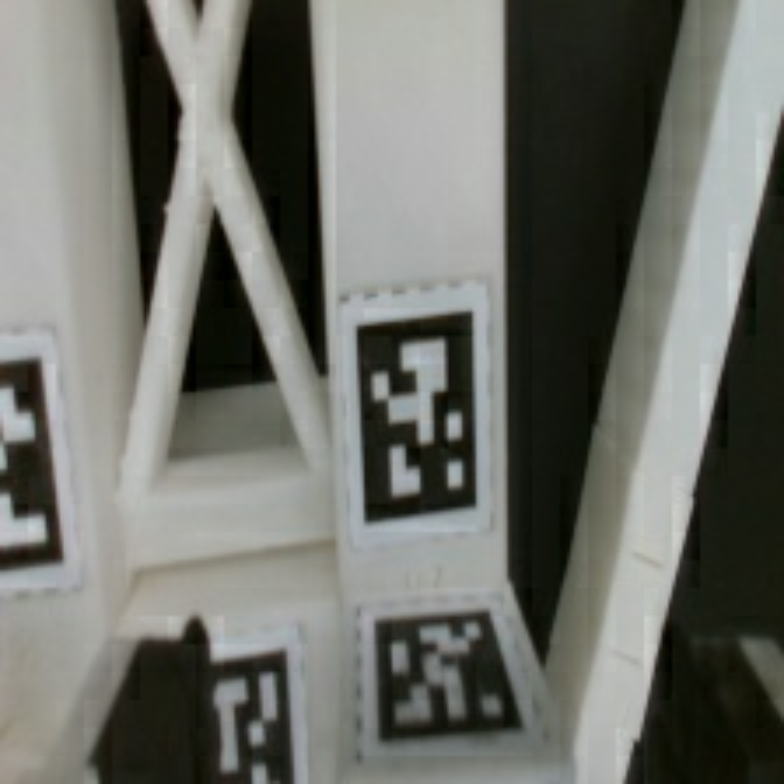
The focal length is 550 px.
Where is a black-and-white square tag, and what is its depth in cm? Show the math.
Pixel: (414, 376)
Opposite edges: (344, 417), (487, 412)
Size in pixels = √((487 - 344)² + (417 - 412)²) = 143 px
Actual size ≈ 2.4 cm
Depth = focal length × actual size / size in pixels = 550 × 2.4 / 143 = 9.2 cm
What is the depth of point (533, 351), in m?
0.199
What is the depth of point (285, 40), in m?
0.177
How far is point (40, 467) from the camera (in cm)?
9.1
